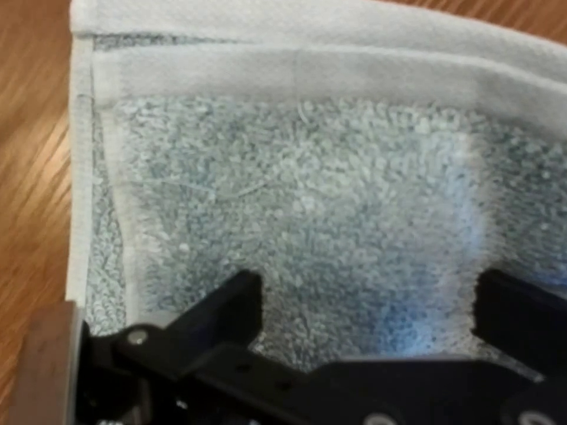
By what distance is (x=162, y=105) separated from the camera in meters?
0.136

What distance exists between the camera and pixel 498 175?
137 millimetres

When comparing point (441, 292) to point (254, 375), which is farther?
point (441, 292)

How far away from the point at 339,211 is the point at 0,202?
0.369 feet

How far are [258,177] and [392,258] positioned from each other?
0.051 meters

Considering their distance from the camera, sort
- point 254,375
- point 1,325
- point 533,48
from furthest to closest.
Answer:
point 1,325
point 533,48
point 254,375

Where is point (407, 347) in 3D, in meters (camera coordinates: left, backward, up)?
(-0.044, -0.154, -0.048)

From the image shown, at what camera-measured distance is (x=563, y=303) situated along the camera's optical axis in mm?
116

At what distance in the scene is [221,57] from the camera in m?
0.132

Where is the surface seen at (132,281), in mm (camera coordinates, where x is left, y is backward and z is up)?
(51, -147, -24)

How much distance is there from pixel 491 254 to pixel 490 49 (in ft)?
0.213

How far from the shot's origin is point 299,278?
14.6 cm

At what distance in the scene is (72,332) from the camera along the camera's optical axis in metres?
0.099

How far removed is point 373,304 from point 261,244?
0.044m

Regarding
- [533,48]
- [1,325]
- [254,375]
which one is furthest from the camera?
[1,325]

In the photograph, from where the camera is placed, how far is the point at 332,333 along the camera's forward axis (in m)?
0.153

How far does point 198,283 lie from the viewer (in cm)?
14.8

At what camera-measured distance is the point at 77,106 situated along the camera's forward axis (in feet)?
0.447

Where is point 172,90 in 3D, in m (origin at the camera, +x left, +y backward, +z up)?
(0.035, -0.135, 0.038)

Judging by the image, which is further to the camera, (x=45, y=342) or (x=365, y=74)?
(x=365, y=74)

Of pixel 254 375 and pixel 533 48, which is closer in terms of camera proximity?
pixel 254 375
